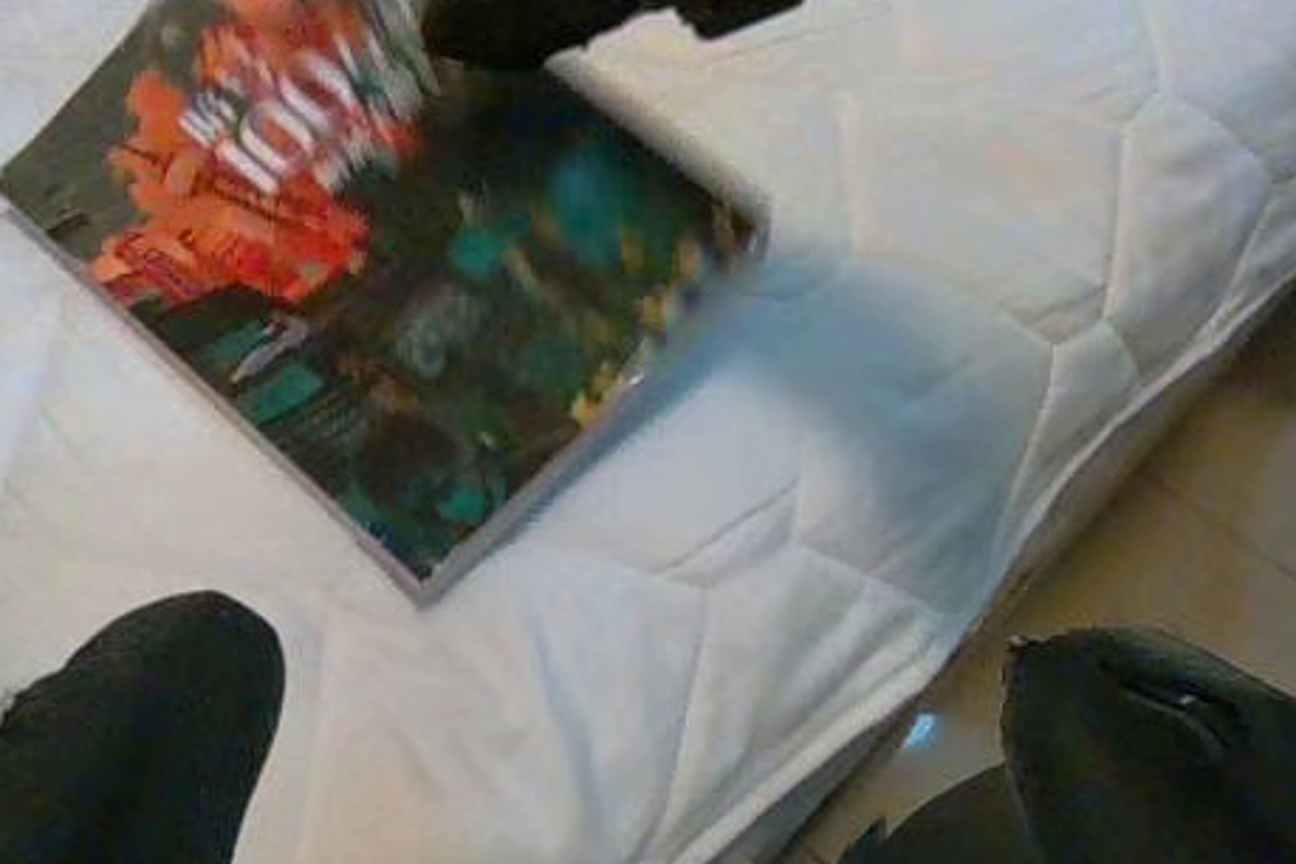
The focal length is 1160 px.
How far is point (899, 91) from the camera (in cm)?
47.4
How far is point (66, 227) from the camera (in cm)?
36.9
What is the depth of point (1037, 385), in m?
0.451
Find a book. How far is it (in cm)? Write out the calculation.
Pixel: (379, 314)
Edges: (221, 399), (497, 74)
Size in pixels = √((497 − 221)² + (399 − 74)²) = 426 px
Actual size ≈ 13.0 cm
Depth = focal length × actual size ÷ size in pixels = 1160 × 13.0 ÷ 426 = 35.4 cm
